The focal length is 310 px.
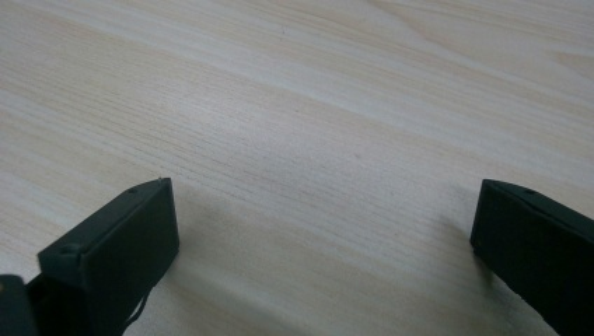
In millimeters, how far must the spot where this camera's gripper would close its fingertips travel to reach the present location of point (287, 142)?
20

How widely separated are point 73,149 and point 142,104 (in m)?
0.030

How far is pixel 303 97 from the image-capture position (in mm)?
125

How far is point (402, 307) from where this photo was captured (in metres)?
0.090

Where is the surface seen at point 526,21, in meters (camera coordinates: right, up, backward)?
(0.111, 0.071, -0.146)

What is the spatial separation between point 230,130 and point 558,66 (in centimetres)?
14.4

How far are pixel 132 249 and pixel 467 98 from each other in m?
0.129

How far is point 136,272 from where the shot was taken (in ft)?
0.221

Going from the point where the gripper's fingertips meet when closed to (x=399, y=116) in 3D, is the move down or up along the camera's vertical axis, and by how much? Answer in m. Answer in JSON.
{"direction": "up", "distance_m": 0.027}

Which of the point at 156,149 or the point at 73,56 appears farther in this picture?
the point at 73,56

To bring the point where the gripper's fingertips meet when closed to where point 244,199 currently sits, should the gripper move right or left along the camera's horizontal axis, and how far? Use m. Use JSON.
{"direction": "left", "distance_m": 0.027}

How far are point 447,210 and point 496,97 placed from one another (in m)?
0.058

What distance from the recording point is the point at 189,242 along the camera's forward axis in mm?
99

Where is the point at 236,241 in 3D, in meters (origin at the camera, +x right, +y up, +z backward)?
(-0.020, -0.024, -0.099)

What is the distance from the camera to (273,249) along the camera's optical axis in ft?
0.320

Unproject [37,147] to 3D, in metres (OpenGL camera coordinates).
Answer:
(-0.099, 0.008, -0.115)

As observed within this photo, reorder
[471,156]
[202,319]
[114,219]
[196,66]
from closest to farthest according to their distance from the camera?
[114,219] → [202,319] → [471,156] → [196,66]

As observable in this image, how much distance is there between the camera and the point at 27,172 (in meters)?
0.110

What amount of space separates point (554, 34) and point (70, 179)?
21.5 cm

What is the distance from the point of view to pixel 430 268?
9.5 centimetres

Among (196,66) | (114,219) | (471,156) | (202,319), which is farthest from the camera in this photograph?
(196,66)

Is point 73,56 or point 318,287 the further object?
point 73,56

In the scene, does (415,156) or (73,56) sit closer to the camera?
(415,156)

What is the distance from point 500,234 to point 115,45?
0.166 metres

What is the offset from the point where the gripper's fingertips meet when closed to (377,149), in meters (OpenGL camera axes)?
(0.021, 0.014, -0.001)

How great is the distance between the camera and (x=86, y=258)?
54mm

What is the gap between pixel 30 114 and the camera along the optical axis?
4.81 inches
